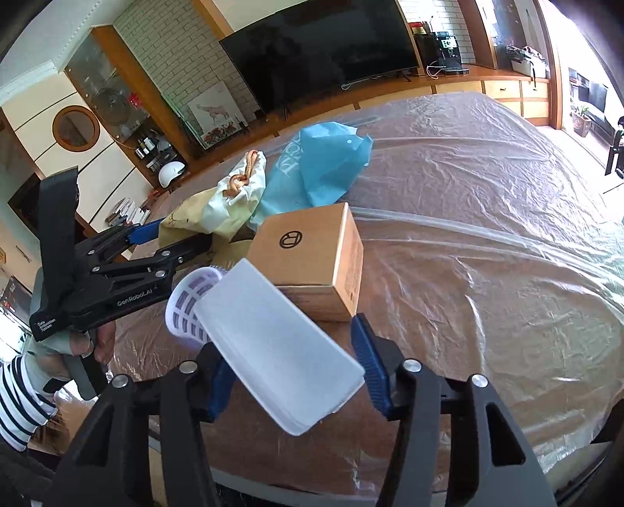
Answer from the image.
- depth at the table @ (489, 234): 0.132 m
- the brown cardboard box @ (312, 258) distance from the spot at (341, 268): 0.015 m
